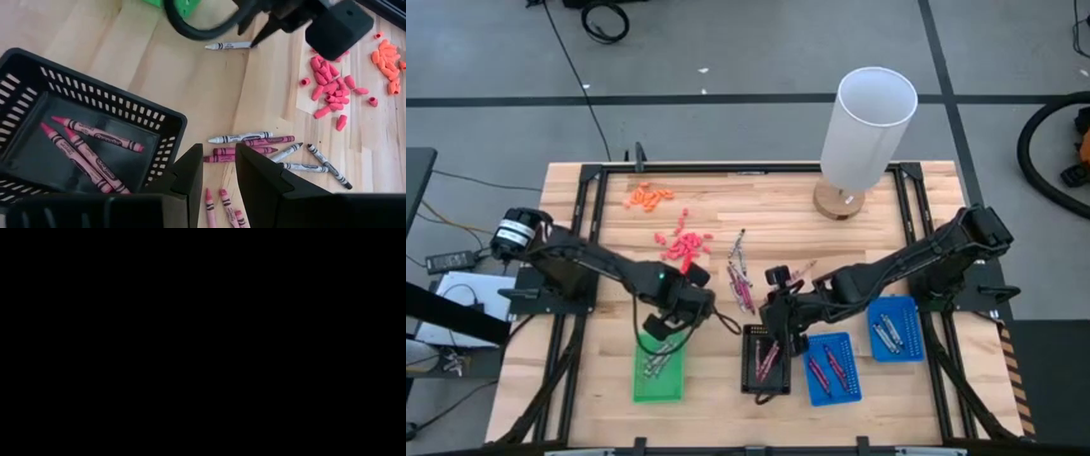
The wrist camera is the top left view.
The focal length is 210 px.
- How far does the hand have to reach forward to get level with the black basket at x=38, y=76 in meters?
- Still 0.088 metres.
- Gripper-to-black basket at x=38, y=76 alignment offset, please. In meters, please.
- 0.158 metres left and 0.024 metres up in the end effector's frame.
